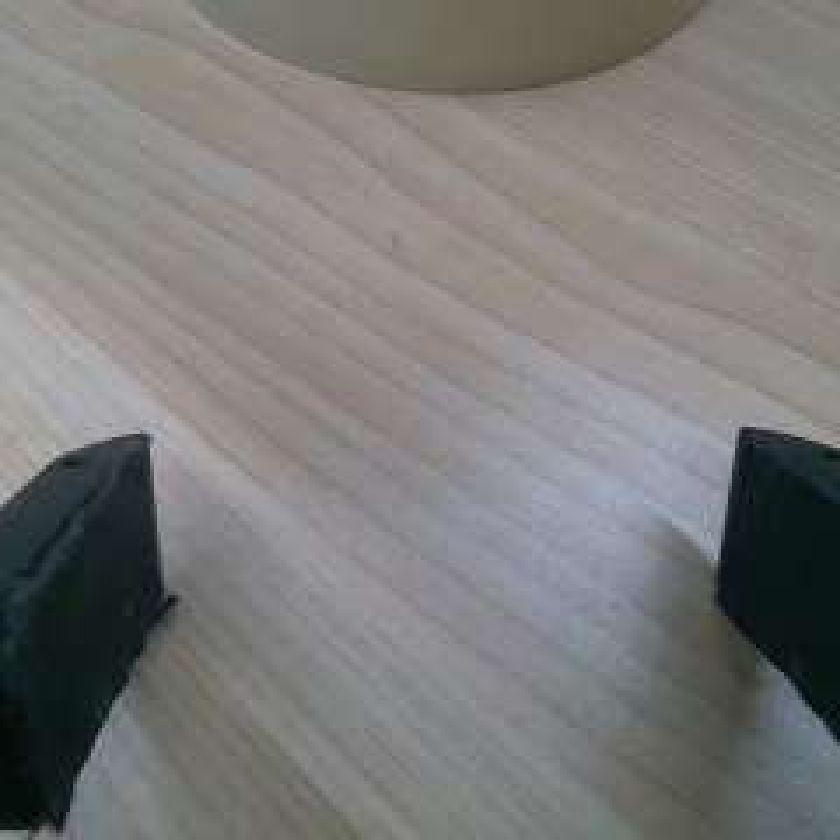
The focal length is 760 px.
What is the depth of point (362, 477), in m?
0.111
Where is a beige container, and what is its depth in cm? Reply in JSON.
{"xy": [425, 43], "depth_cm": 14.3}
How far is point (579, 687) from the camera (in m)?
0.096
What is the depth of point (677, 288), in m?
0.128
